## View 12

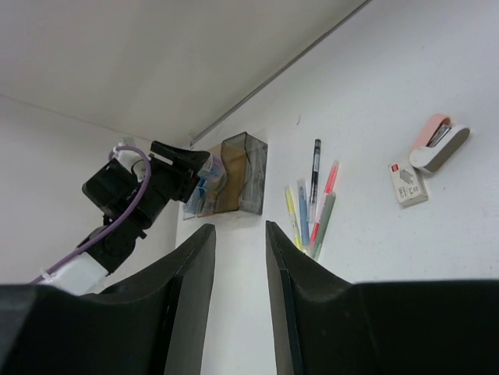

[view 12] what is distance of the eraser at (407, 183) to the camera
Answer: 37.0 cm
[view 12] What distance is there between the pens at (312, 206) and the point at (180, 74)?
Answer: 44.9 cm
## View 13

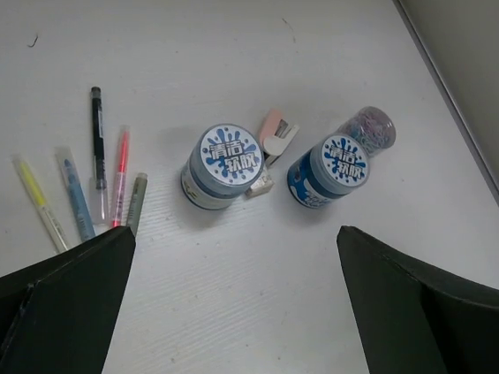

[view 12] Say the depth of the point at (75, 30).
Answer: 60.3 cm
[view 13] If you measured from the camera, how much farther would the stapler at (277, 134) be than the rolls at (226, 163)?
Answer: 9.3 cm
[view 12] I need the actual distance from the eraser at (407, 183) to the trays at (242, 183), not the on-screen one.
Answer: 30.5 cm
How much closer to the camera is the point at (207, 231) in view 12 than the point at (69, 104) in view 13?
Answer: 21.2 cm
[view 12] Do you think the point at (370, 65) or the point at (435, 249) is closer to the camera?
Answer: the point at (435, 249)
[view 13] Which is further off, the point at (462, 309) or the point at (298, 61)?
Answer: the point at (298, 61)
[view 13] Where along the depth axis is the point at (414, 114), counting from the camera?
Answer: 54.5 cm
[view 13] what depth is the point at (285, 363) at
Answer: 33.3 cm
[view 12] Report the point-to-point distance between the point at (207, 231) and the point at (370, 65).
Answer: 45.5 cm
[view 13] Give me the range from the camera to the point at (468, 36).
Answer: 59.7 cm
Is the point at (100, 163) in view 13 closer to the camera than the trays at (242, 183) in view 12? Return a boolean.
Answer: true
